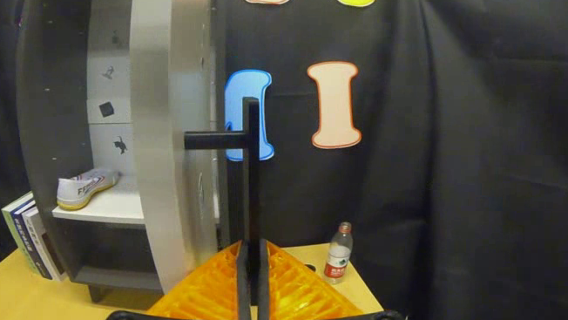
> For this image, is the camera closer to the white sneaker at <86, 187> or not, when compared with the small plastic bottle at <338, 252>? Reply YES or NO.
YES
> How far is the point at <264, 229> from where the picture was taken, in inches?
Looks like 37.3 in.
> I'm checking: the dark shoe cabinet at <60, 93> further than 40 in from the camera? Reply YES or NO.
NO
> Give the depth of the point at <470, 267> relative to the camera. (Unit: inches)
27.0 in.
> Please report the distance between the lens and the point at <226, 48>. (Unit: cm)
77.3 cm or so.
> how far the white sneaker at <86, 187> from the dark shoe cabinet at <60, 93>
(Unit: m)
approx 0.251 m
